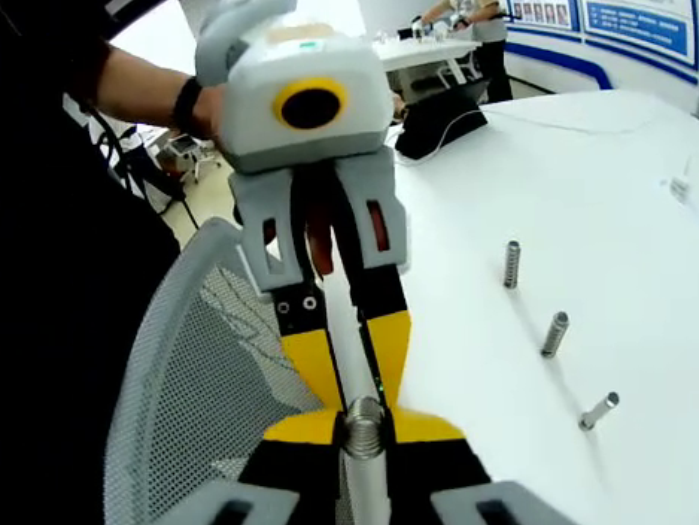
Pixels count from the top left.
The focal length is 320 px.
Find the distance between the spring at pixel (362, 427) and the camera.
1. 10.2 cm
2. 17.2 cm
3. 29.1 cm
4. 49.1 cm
1. 10.2 cm
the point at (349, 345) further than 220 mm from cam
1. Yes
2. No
1. Yes
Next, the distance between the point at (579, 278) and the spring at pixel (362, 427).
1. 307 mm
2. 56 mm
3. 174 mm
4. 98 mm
1. 307 mm
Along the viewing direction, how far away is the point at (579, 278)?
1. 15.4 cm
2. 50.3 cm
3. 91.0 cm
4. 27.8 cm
4. 27.8 cm
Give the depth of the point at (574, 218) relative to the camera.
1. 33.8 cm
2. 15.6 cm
1. 33.8 cm
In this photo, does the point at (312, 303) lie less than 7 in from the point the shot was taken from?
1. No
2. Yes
2. Yes
